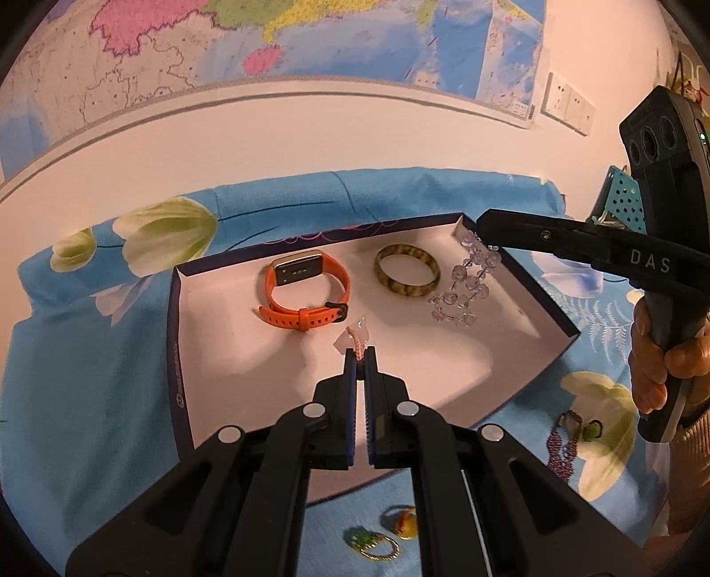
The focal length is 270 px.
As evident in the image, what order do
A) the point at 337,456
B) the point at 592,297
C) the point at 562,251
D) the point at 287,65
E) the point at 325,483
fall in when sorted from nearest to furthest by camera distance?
the point at 337,456 → the point at 562,251 → the point at 325,483 → the point at 287,65 → the point at 592,297

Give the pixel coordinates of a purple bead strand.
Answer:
(561,436)

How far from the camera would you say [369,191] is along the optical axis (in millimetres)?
305

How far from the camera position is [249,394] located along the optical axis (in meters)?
0.15

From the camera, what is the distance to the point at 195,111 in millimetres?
187

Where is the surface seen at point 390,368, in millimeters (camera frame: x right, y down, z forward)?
(22, 56, 179)

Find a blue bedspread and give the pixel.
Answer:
(89, 355)

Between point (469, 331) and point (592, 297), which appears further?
point (592, 297)

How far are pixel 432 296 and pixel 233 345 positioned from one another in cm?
16.5

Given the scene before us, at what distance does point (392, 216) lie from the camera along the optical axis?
1.093 ft

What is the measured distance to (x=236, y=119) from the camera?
0.695ft

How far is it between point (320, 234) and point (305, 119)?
131mm

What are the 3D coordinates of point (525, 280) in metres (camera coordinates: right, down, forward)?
(0.164, -0.005, 0.230)

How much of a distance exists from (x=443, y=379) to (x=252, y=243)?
23.3cm

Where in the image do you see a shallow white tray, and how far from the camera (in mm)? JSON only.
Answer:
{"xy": [546, 310], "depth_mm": 211}

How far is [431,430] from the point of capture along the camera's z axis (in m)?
0.07

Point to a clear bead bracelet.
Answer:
[464, 289]

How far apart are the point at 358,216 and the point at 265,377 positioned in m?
0.21

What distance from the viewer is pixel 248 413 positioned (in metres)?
0.14

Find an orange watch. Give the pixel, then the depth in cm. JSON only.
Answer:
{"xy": [306, 289], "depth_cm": 21.9}

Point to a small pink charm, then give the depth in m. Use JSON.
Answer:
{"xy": [353, 335], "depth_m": 0.137}

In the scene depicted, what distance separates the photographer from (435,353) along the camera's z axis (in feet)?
0.63

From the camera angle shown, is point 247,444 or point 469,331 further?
point 469,331
